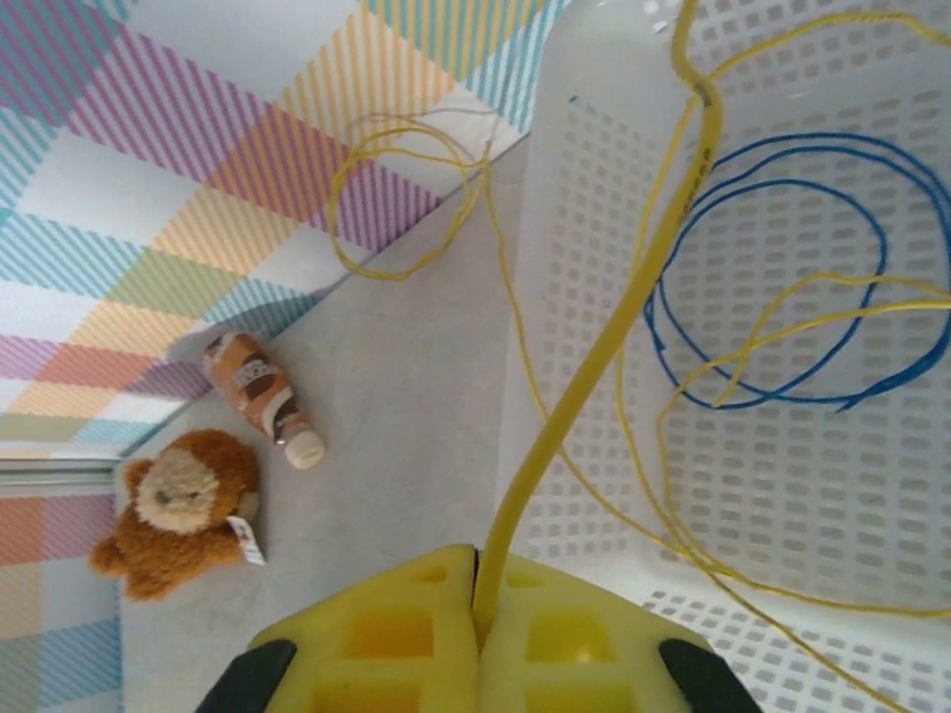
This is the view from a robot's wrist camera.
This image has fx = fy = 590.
What would you say the width of the bottle at (253, 382) is?
5.2 centimeters
Report the point-to-point distance between the bottle at (253, 382) and the plush toy at (173, 534).
17.1 centimeters
